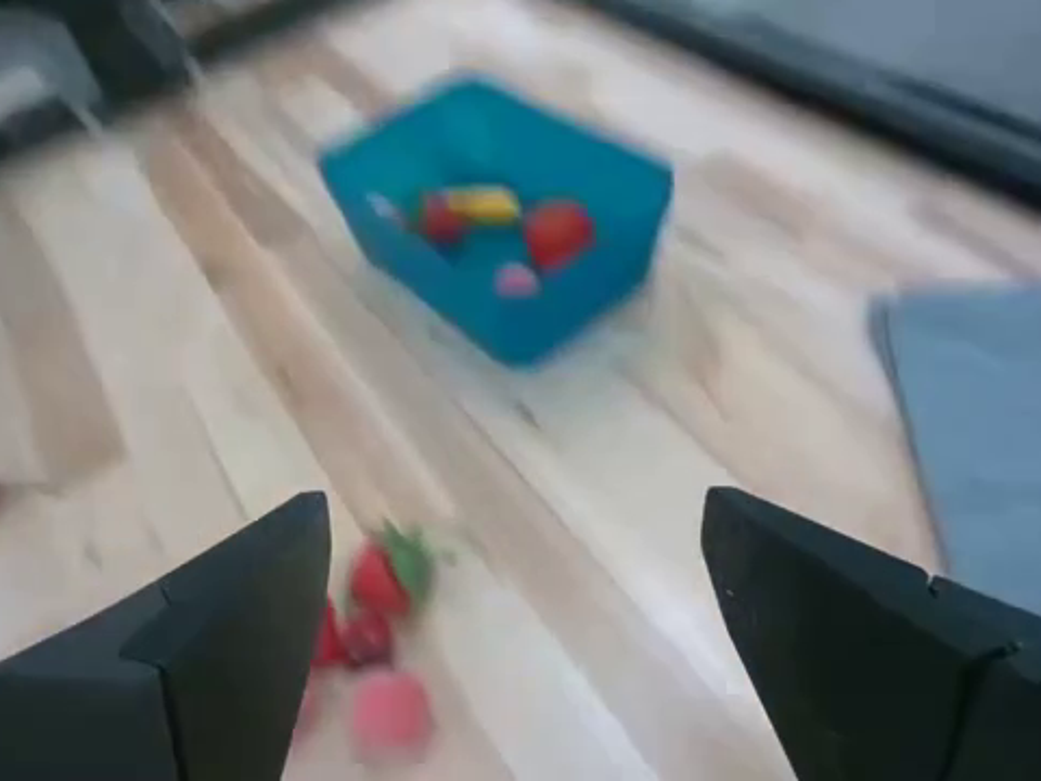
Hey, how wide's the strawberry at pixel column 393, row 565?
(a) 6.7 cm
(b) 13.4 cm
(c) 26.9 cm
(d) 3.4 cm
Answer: (d) 3.4 cm
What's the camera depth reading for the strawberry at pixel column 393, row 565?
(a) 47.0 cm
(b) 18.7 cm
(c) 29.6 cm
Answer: (c) 29.6 cm
